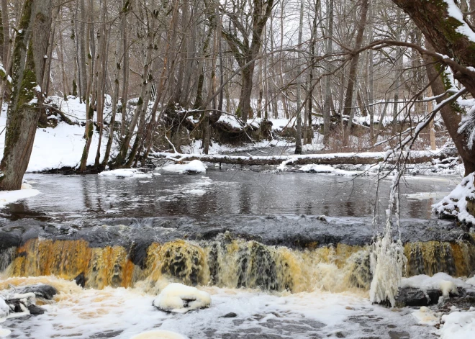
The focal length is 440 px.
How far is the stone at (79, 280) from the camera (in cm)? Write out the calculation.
Opposite edges: (82, 272), (82, 287)
True size ≈ 22.4 cm
Size in pixels = 287 − 272 = 15 px
Distance from the camera = focal length × true size ÷ size in pixels = 440 × 22.4 ÷ 15 = 657.1 cm
